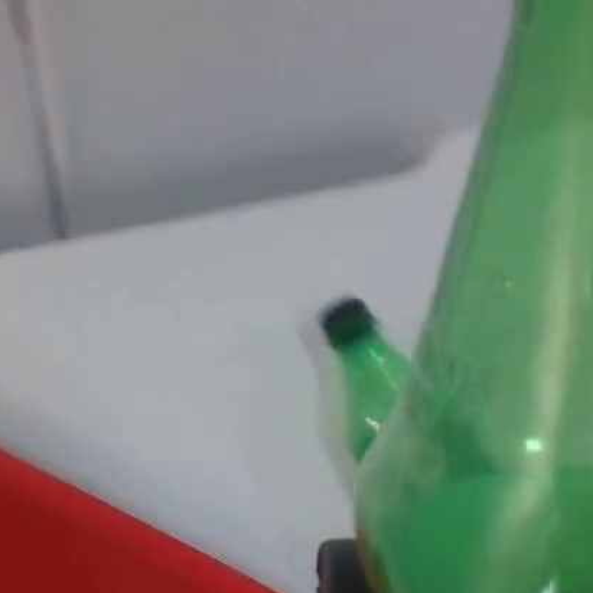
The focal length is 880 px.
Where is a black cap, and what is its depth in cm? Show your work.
Pixel: (345, 319)
Endpoints: (325, 332), (368, 311)
Apparent span = √((368 − 325)² + (332 − 311)²) = 48 px
True span ≈ 2.6 cm
Distance from the camera = focal length × true span / apparent span = 880 × 2.6 / 48 = 47.7 cm
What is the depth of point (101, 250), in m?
0.558
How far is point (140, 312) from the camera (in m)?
0.535
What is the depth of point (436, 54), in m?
0.587
